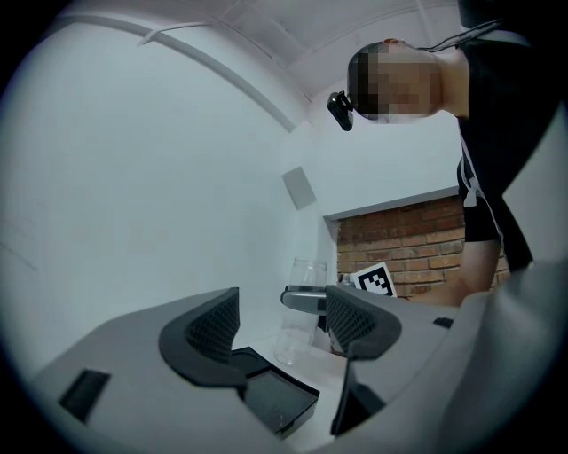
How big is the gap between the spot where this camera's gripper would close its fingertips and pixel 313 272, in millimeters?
152

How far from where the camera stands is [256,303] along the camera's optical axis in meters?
0.53

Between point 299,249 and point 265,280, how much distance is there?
24.3cm

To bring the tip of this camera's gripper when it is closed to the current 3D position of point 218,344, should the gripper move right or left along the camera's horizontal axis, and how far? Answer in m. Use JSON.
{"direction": "left", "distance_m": 0.046}

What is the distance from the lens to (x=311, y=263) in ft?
0.83

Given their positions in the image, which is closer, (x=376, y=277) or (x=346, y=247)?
(x=376, y=277)

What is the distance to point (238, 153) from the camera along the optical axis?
0.58 m

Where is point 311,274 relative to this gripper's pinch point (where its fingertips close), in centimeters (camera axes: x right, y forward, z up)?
(4.6, 13.8, -4.0)

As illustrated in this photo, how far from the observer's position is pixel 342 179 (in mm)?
699

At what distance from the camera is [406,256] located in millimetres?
498

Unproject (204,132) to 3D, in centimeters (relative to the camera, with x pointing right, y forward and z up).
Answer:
(-34.2, 45.8, 40.5)

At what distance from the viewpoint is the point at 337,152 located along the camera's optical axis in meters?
0.77

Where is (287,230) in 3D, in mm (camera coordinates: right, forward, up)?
(22, 740, -27)

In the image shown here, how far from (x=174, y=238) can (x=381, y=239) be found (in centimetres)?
89.4

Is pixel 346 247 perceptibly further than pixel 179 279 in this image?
Yes

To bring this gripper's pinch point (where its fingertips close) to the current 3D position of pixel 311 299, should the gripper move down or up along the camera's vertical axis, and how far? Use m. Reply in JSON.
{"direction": "down", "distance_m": 0.059}

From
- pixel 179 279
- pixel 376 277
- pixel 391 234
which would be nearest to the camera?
pixel 376 277

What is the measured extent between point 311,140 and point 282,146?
0.21 meters

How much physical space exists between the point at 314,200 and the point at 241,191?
393 mm

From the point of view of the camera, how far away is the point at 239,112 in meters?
0.60

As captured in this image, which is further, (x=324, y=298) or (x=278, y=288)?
(x=278, y=288)

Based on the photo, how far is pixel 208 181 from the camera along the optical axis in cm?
46.3

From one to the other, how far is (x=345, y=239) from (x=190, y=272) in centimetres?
77.3

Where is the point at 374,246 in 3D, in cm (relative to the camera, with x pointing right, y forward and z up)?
(47.5, 62.5, -10.5)

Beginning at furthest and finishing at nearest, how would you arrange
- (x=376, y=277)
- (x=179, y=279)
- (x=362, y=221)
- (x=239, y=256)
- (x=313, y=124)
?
(x=313, y=124)
(x=362, y=221)
(x=239, y=256)
(x=179, y=279)
(x=376, y=277)

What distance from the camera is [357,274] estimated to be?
0.625 ft

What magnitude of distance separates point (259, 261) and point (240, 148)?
1.806ft
